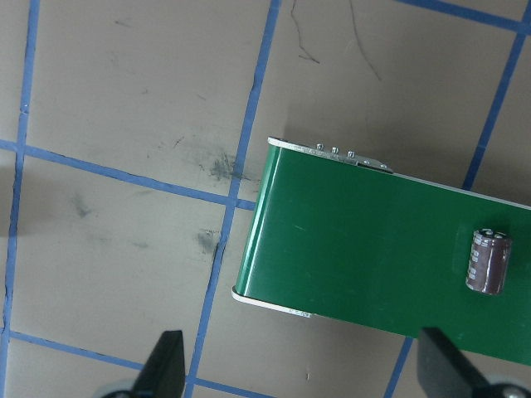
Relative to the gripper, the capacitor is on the right.
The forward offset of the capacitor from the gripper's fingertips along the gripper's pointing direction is 0.174 m.
